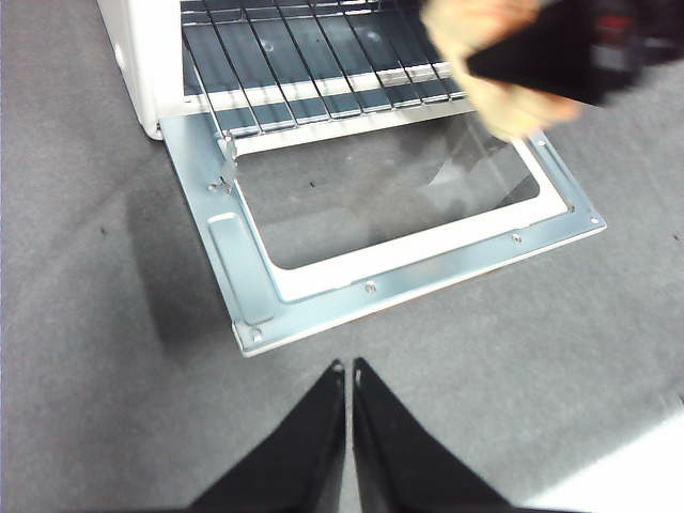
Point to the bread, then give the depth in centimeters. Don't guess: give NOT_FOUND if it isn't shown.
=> (507, 105), 27.1 centimeters
